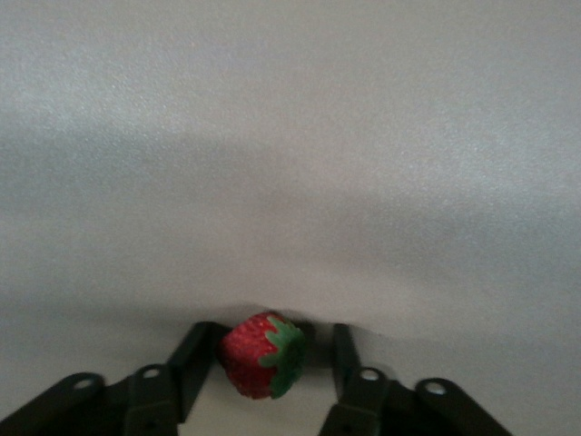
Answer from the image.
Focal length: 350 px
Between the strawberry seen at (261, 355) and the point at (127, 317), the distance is 6.5 cm.
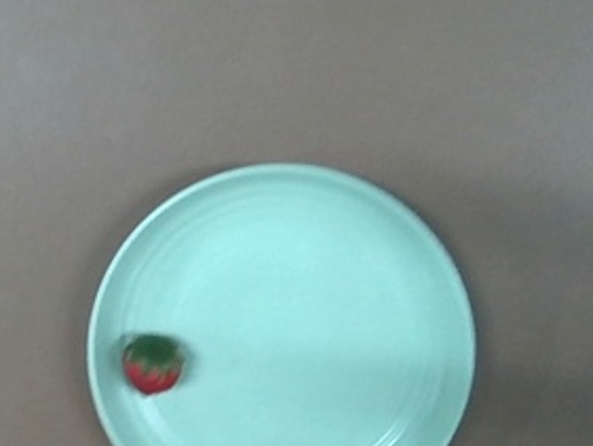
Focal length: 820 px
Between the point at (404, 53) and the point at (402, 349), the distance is 15.3 cm.
